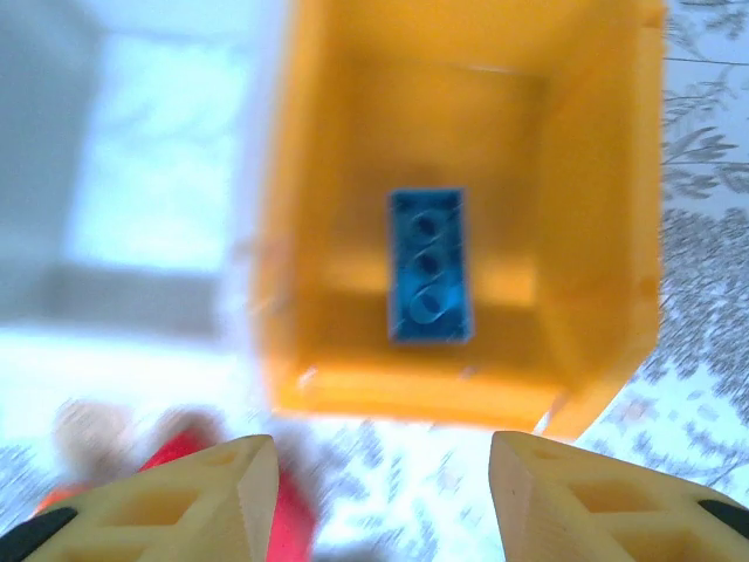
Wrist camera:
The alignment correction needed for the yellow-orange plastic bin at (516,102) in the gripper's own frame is 0.07 m to the right and 0.06 m up.
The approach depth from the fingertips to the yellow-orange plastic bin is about 0.17 m.
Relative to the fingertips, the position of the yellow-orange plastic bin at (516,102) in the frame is higher.
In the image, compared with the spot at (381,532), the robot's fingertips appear higher.
